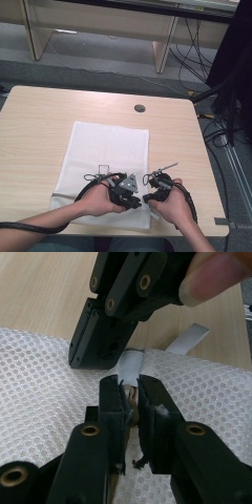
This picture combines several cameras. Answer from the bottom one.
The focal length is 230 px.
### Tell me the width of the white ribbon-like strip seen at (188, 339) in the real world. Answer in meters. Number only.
0.012

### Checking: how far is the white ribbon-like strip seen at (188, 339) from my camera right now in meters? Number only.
0.141

